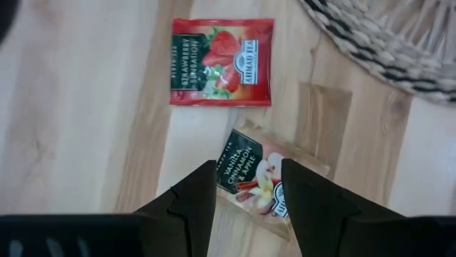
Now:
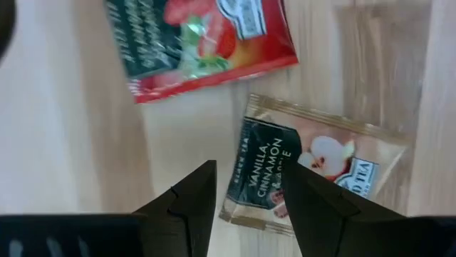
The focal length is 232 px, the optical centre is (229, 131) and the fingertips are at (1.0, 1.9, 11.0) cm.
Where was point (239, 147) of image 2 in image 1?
[224, 147]
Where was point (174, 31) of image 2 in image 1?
[205, 70]
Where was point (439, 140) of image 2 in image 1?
[349, 174]
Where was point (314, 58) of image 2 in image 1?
[282, 106]
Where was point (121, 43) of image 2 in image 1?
[173, 69]
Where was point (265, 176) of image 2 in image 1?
[235, 170]
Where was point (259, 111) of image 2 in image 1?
[243, 127]
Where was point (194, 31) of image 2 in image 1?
[216, 73]
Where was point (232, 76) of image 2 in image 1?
[231, 104]
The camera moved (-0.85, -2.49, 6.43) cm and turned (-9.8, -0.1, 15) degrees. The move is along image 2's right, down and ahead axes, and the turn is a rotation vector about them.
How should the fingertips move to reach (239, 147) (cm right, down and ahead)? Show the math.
Same point in image 1: (224, 147)
Lens distortion: small
With the camera's turn undone = (224, 147) rotated by (9.8, 0.1, -15) degrees = (224, 108)
Disparity in y = 108 - 147 = -39 px
Pixels from centre = 108 - 131 = -23 px
Depth = (focal length * move down - pixels from centre * move ahead) / disparity = (232 * (-2.49) - (-23) * 6.43) / (-39) = (-577.68 - (-147.89)) / (-39) = -429.79 / (-39) = 11.0 cm
Right of the camera = (x - centre x) * depth / focal length = (239 - 229) * 11.0 / 232 = 0.5 cm
Down from the camera = (y - centre y) * depth / focal length = (147 - 131) * 11.0 / 232 = 0.8 cm
From the fingertips = (right, down, depth) - fingertips = (0.5, 0.8, 11.0) - (1.0, 1.9, 11.0) = (-0.5, -1.1, 0.0) cm
Is that point where the fingertips would close? maybe
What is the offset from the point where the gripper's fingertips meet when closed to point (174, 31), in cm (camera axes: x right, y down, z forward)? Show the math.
Same point in image 1: (205, 70)
Lens distortion: small
With the camera's turn undone = (205, 70) rotated by (9.8, 0.1, -15) degrees = (183, 35)
Disparity in x = 183 - 174 = 9 px, too small to triangulate
Depth: about 10.3 cm
Right of the camera = (x - centre x) * depth / focal length = (174 - 229) * 10.3 / 232 = -2.4 cm
Down from the camera = (y - centre y) * depth / focal length = (31 - 131) * 10.3 / 232 = -4.4 cm
From the fingertips = (right, down, depth) - fingertips = (-2.4, -4.4, 10.3) - (1.0, 1.9, 11.0) = (-3.4, -6.3, -0.7) cm
Is that point where the fingertips would close? no
